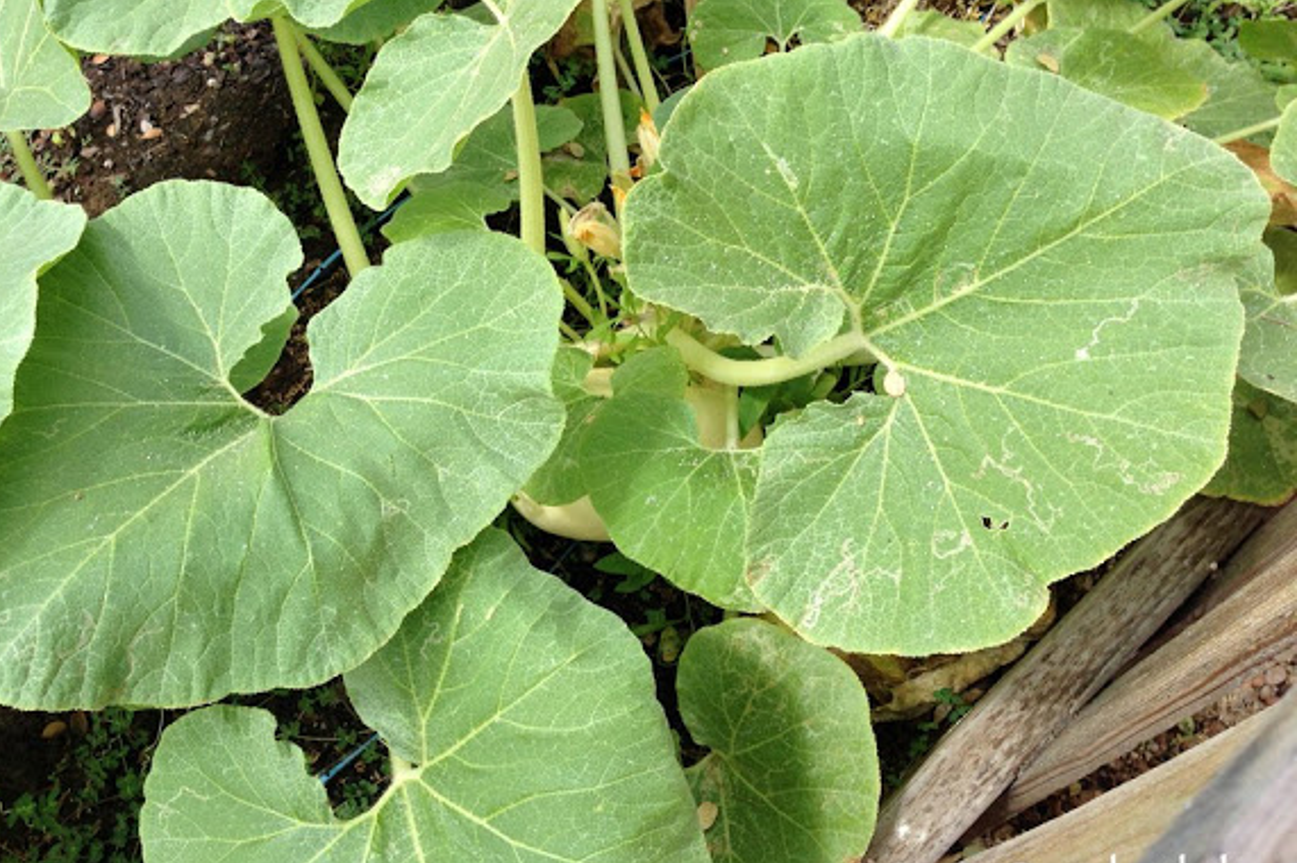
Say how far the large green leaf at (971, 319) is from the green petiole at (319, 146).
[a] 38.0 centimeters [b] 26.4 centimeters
a
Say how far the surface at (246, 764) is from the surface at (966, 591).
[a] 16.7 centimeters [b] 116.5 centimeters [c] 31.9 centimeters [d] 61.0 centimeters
c
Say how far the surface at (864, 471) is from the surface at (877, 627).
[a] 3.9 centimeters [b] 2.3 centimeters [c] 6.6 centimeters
c
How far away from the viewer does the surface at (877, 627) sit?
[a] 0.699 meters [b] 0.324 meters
a
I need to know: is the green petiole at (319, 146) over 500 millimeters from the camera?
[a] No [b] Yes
b
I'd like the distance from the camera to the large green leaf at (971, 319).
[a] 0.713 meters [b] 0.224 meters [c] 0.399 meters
a
